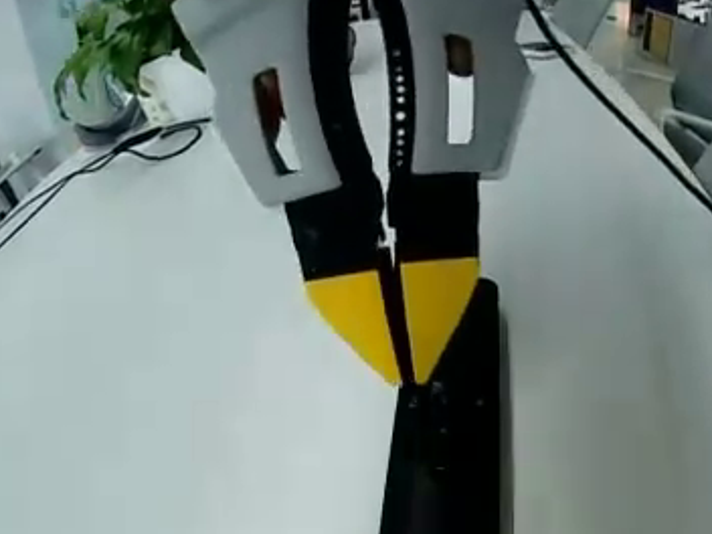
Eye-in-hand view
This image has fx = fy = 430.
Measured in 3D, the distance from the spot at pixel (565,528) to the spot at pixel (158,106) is seventy-six centimetres.
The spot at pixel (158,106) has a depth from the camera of sixty-three centimetres.
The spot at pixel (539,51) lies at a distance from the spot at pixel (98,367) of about seventy centimetres.
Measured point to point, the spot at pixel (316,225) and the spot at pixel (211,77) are five centimetres apart.
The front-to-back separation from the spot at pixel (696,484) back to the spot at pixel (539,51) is forty-eight centimetres.
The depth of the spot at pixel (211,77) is ten centimetres.
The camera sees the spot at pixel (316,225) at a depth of twelve centimetres.
